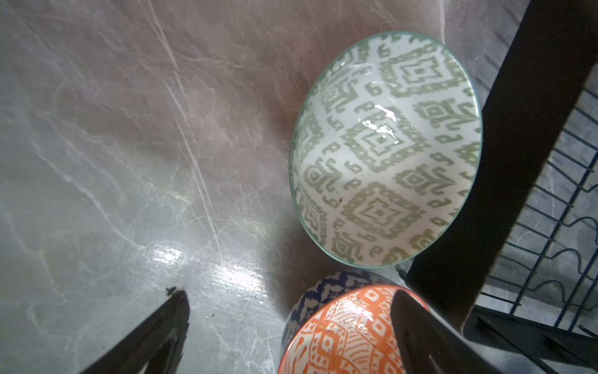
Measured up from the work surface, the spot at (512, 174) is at 58 millimetres.
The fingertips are 76 millimetres off the work surface.
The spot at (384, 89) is 23 millimetres above the work surface.
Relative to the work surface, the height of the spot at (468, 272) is 56 millimetres.
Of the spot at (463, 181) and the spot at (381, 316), the spot at (463, 181) is higher.
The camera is 154 millimetres above the work surface.
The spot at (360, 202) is 15 millimetres above the work surface.
